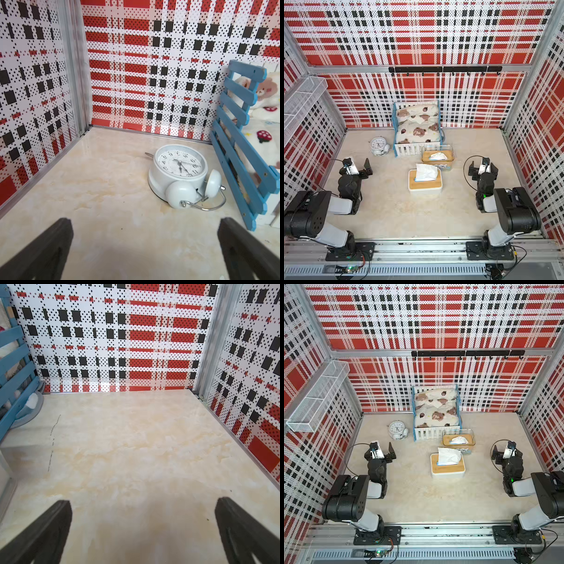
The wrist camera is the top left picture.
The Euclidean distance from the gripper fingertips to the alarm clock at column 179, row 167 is 214 mm.
